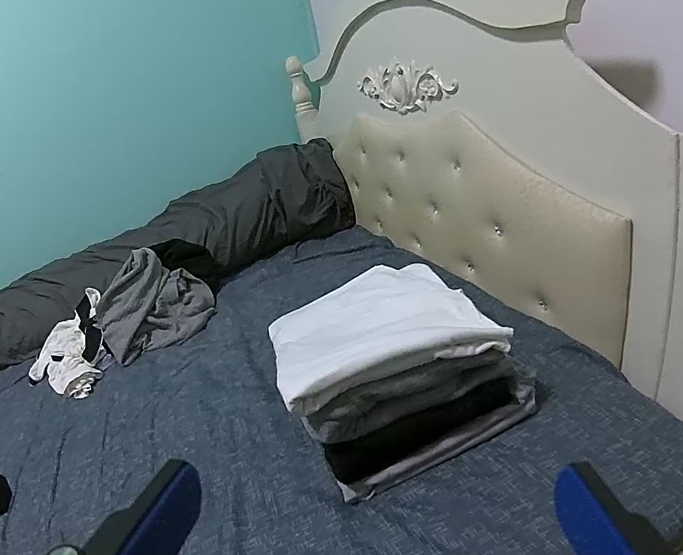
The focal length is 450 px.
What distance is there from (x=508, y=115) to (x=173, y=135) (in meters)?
1.090

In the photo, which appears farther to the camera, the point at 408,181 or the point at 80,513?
the point at 408,181

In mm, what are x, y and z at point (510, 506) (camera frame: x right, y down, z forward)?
(162, 218, 367)

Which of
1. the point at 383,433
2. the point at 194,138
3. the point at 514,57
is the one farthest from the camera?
the point at 194,138

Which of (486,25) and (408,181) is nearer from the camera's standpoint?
(486,25)

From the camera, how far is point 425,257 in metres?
0.937

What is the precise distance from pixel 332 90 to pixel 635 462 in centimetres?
106.9

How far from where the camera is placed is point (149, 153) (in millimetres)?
1302

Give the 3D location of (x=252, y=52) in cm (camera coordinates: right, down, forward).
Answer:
(-29.8, -74.4, 131.9)

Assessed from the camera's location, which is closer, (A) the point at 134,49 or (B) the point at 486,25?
(B) the point at 486,25

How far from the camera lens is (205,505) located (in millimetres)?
506

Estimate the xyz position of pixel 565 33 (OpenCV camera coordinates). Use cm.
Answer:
(25.4, -30.3, 42.7)

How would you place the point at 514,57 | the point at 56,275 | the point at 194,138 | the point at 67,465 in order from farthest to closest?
the point at 194,138, the point at 56,275, the point at 67,465, the point at 514,57

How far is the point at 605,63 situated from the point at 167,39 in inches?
49.04

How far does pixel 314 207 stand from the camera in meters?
1.191

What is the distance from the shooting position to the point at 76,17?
1.055 metres

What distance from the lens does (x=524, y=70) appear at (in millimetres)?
506

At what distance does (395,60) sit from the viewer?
0.781 m

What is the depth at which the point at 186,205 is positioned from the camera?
129.6 cm

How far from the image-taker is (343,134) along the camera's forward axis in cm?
116.8

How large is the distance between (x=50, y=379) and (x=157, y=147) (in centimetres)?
77.3

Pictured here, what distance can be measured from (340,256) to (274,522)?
2.439 feet

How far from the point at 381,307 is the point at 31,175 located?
127.6 centimetres
